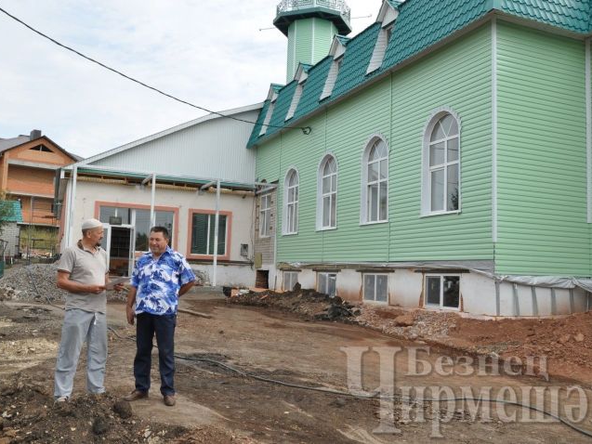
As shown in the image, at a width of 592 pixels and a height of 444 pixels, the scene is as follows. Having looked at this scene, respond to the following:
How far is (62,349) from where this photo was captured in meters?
4.74

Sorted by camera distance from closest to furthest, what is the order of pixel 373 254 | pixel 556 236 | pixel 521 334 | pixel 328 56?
pixel 521 334
pixel 556 236
pixel 373 254
pixel 328 56

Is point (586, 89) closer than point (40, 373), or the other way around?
point (40, 373)

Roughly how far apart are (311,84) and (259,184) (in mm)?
4641

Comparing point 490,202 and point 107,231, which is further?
point 107,231

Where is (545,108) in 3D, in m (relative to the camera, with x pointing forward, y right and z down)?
(11.57, 5.16, -2.36)

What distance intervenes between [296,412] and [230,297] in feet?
45.7

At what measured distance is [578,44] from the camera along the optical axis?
12.0 meters

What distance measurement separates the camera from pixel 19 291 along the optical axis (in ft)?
52.5

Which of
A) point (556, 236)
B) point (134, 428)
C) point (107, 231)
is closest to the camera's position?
point (134, 428)

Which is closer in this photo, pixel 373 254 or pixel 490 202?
pixel 490 202

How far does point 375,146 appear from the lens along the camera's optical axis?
15.5m

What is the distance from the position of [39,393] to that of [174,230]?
17.7 metres

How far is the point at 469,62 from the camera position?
11.8 m

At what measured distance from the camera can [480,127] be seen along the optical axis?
37.2 feet

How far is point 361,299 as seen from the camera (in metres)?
15.2

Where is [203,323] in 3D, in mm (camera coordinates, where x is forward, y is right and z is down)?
(11697, -1955, 2141)

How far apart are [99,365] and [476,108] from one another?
932 cm

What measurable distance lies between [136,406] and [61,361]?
0.75 m

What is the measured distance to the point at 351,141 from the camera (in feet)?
53.6

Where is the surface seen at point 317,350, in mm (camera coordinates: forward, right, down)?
(9120, 350, 2108)

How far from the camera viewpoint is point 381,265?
14.1 m

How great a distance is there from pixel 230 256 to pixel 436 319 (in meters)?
13.0
